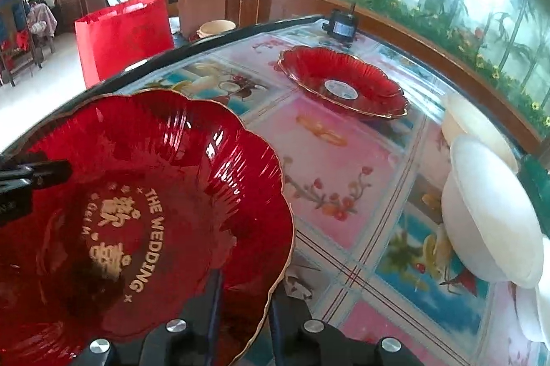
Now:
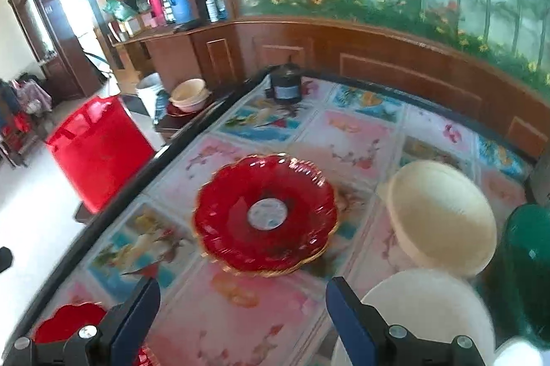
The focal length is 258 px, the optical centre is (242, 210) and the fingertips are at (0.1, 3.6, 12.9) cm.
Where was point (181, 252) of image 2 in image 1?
[255, 93]
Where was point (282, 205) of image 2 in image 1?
[352, 88]
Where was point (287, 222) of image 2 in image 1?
[360, 98]
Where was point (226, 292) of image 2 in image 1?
[312, 130]
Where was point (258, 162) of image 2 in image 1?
[332, 53]
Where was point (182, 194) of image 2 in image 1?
[250, 60]
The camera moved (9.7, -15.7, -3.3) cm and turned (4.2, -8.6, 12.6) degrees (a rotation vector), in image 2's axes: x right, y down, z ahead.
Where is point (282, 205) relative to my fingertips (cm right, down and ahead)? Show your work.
In image 1: (352, 88)
Lens distortion: too large to triangulate
Estimated depth ≈ 29.8 cm
Right of the camera = (x - centre x) * depth / focal length = (282 - 242) * 29.8 / 258 = 4.6 cm
Down from the camera = (y - centre y) * depth / focal length = (205 - 210) * 29.8 / 258 = -0.6 cm
Offset = (right, down, depth) - fingertips = (4.6, -0.6, 29.8) - (0.1, 3.6, 12.9) = (4.5, -4.2, 16.9) cm
Between the fingers? no
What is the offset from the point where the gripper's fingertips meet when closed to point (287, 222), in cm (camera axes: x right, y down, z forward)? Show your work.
In image 1: (360, 98)
Lens distortion: too large to triangulate
Estimated depth ≈ 28.5 cm
Right of the camera = (x - centre x) * depth / focal length = (287 - 242) * 28.5 / 258 = 5.0 cm
Down from the camera = (y - centre y) * depth / focal length = (222 - 210) * 28.5 / 258 = 1.3 cm
Offset = (right, down, depth) - fingertips = (5.0, 1.3, 28.5) - (0.1, 3.6, 12.9) = (4.9, -2.3, 15.6) cm
Between the fingers? no
